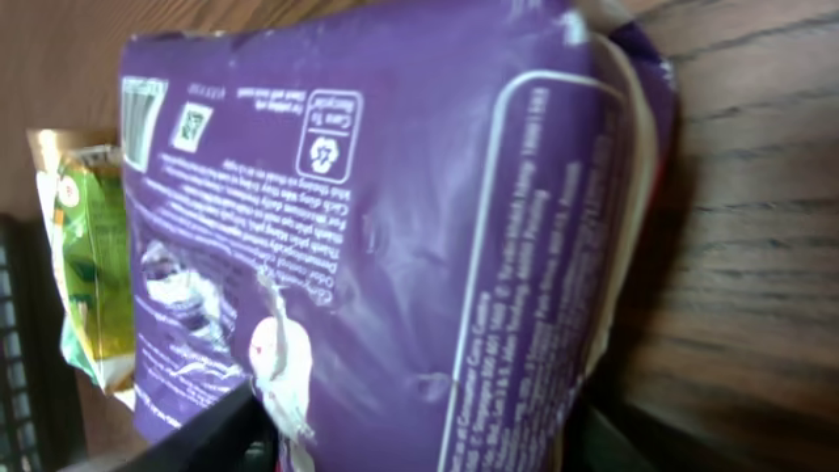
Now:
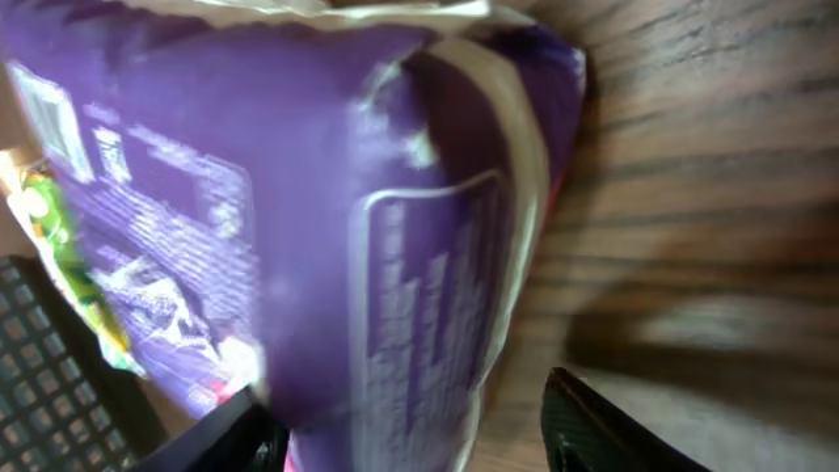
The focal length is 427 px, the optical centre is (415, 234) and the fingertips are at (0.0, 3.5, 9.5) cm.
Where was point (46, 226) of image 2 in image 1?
[69, 215]
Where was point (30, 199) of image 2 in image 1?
[64, 188]
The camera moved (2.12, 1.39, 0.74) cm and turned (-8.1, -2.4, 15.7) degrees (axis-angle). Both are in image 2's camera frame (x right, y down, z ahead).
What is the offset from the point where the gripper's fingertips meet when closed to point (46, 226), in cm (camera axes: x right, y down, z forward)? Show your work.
Match in image 1: (69, 215)
Lens distortion: small
Corrected for the turn = (69, 215) rotated by (8.1, 2.4, -15.7) degrees = (97, 246)
Disparity in x = 97 - 46 = 51 px
Pixels from centre = 97 - 415 = -318 px
Depth = (focal length * move right - pixels from centre * move ahead) / disparity = (427 * 2.12 - (-318) * 0.74) / 51 = (905.24 - (-235.32)) / 51 = 1140.56 / 51 = 22.4 cm
Right of the camera: about -19.6 cm
Down from the camera: about -0.4 cm
Offset = (right, down, depth) - fingertips = (-19.6, -0.4, 22.4) - (0.0, 3.5, 9.5) = (-19.6, -3.9, 12.9) cm
Between the fingers? no
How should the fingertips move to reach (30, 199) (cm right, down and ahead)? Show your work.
Match in image 1: (64, 188)
Lens distortion: small
Corrected for the turn = (64, 188) rotated by (8.1, 2.4, -15.7) degrees = (82, 222)
Disparity in x = 82 - 30 = 52 px
Pixels from centre = 82 - 415 = -333 px
Depth = (focal length * move right - pixels from centre * move ahead) / disparity = (427 * 2.12 - (-333) * 0.74) / 52 = (905.24 - (-246.42)) / 52 = 1151.66 / 52 = 22.1 cm
Right of the camera: about -20.2 cm
Down from the camera: about -1.8 cm
Offset = (right, down, depth) - fingertips = (-20.2, -1.8, 22.1) - (0.0, 3.5, 9.5) = (-20.2, -5.3, 12.6) cm
Between the fingers? no
